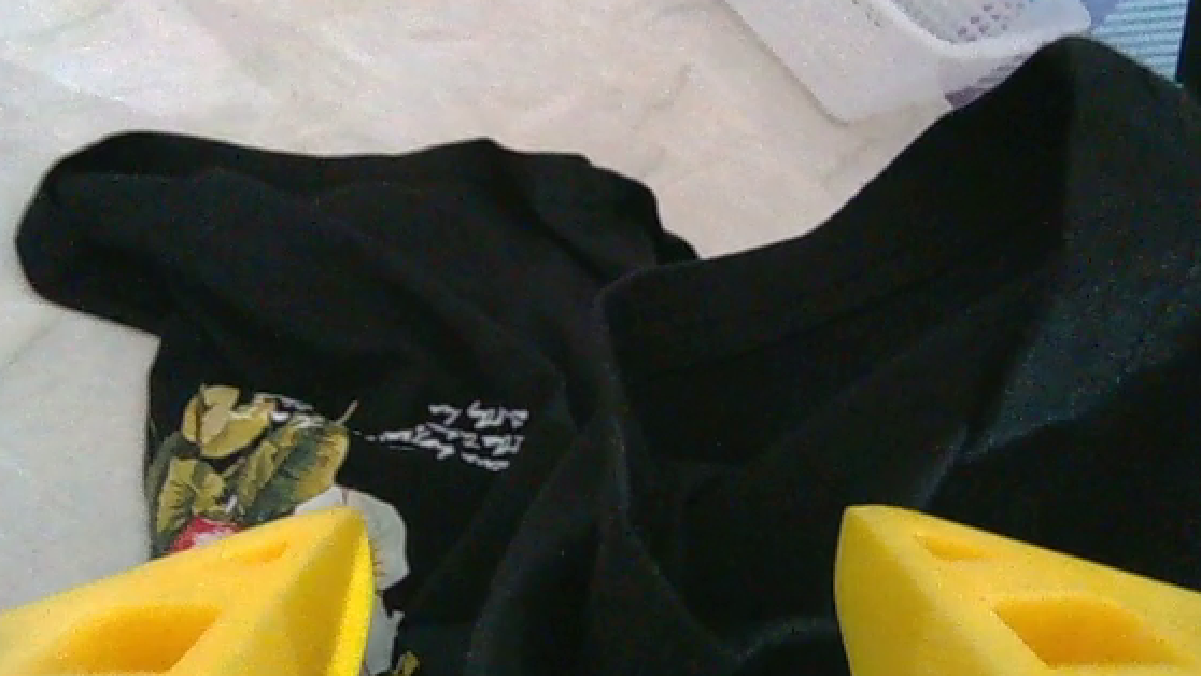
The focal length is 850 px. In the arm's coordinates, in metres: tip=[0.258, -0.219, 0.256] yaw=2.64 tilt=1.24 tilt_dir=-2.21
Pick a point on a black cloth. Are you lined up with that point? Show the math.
Black cloth: pixel (1032, 339)
Where the gripper would land if it went straight down: below the image
Error right in the image ≈ 0.044 m
Error up in the image ≈ 0.020 m
Image right, in the arm's axes = (cos(yaw), sin(yaw)) = (cos(2.64), sin(2.64)) = (-0.877, 0.481)
Image up, in the arm's axes = (-sin(yaw), cos(yaw)) = (-0.481, -0.877)
Move = error right * image right + error up * image up = 0.044 * (-0.877, 0.481) + 0.020 * (-0.481, -0.877) = (-0.048, 0.004) m
New position = tip + move = (0.258, -0.219) + (-0.048, 0.004) = (0.210, -0.215) m
Distance to move = sqrt((-0.048)^2 + 0.004^2) = 0.048 m
Lined up (within 0.02 m)? 0.048 >= 0.02, so no
